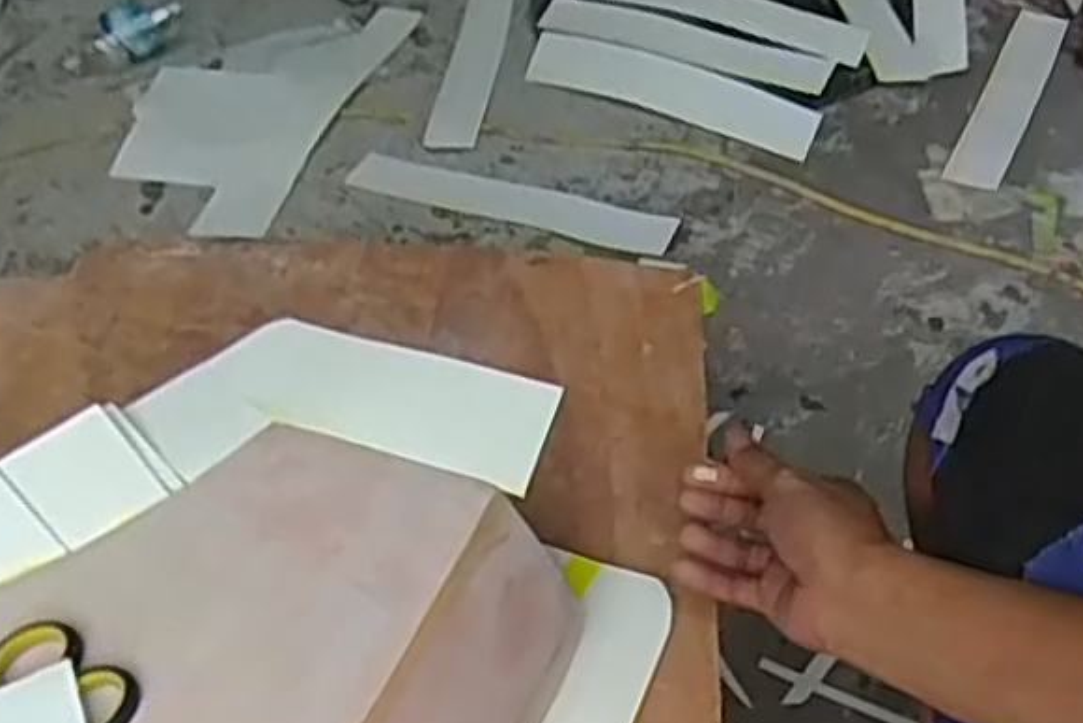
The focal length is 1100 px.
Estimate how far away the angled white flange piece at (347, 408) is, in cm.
49.5
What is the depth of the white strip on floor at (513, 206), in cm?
118.8
